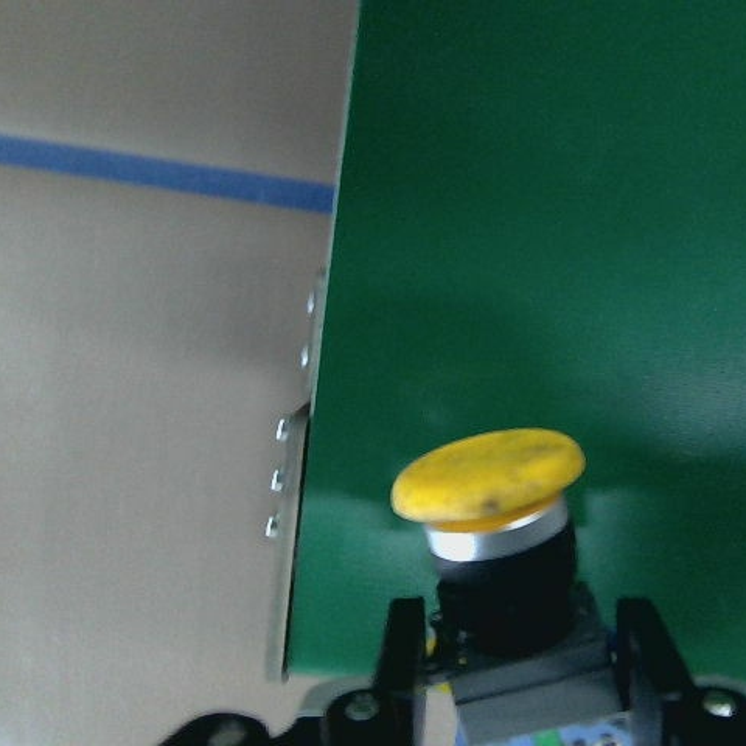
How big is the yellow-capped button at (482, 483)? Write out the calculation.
Real size ≈ 4.2 cm
Endpoints: (392, 506), (584, 458)
Apparent size = √((584 - 392)² + (506 - 458)²) = 198 px
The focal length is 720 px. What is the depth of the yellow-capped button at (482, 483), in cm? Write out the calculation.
Distance = focal length × real size / apparent size = 720 × 4.2 / 198 = 15.3 cm
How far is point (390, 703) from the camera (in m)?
0.113
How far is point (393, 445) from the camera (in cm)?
19.2
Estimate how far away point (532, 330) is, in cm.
18.7
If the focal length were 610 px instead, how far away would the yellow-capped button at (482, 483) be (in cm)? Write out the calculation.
Distance = focal length × real size / apparent size = 610 × 4.2 / 198 = 12.9 cm
